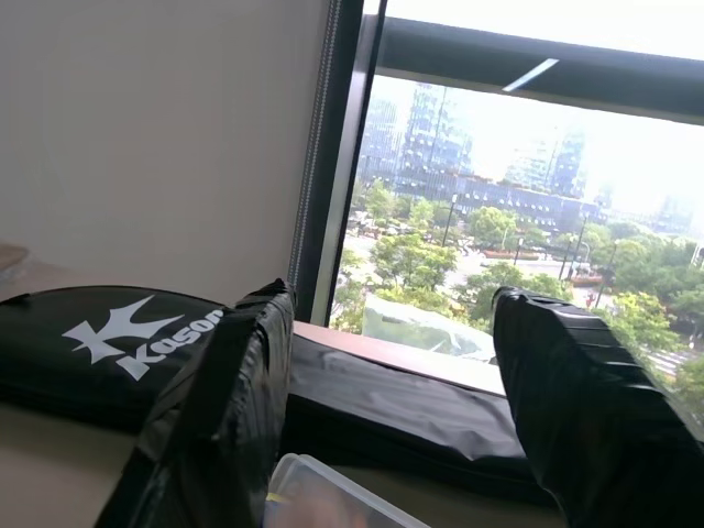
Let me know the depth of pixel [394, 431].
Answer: 10.9 inches.
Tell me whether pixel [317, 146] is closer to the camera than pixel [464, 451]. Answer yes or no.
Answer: No.
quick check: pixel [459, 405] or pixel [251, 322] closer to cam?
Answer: Pixel [251, 322].
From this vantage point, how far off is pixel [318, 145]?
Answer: 28.2 inches.
